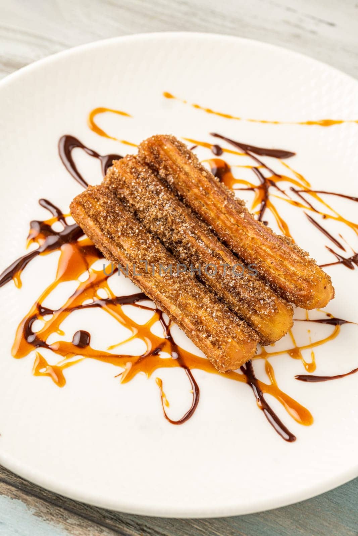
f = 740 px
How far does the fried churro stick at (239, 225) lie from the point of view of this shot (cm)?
37.0 centimetres or so.
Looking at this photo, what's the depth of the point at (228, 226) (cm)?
The point at (228, 226) sits about 37.1 centimetres away.
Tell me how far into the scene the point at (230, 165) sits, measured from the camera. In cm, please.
Depth: 42.1 centimetres.
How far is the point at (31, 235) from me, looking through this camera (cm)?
About 39.2 centimetres from the camera.
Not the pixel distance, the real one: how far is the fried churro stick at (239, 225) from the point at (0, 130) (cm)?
Roughly 14.6 centimetres.
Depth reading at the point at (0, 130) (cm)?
Around 40.9 centimetres.
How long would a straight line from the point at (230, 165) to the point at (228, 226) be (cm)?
It comes to 6.2 centimetres.
